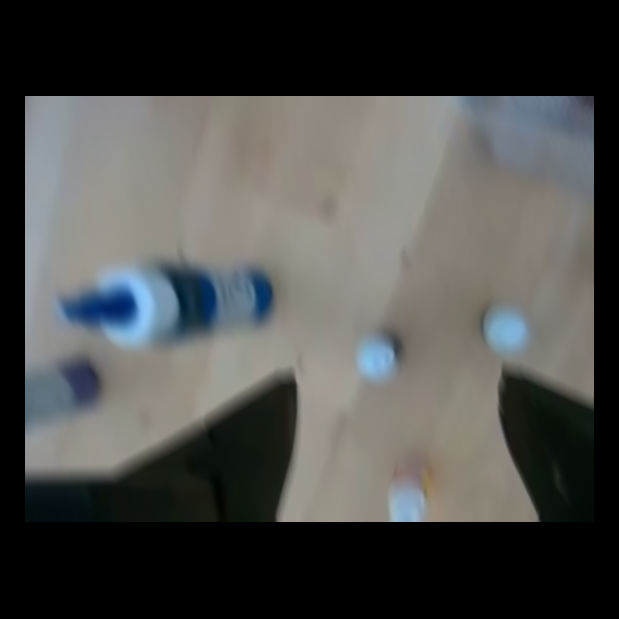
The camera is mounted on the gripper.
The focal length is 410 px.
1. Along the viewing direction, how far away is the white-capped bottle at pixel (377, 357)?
19.7 centimetres.
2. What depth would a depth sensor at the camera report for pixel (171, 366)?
27.0 centimetres.
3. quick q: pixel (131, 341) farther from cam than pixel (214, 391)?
No.
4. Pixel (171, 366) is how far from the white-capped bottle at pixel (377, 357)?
14.1 centimetres.
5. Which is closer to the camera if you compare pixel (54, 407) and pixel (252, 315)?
Pixel (252, 315).
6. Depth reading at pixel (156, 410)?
27.7 centimetres.
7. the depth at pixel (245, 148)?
24.0 centimetres.
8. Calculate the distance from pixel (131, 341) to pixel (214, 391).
10.5 centimetres.
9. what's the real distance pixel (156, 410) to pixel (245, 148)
17.4 centimetres.
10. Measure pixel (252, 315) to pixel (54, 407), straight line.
13.8 centimetres.
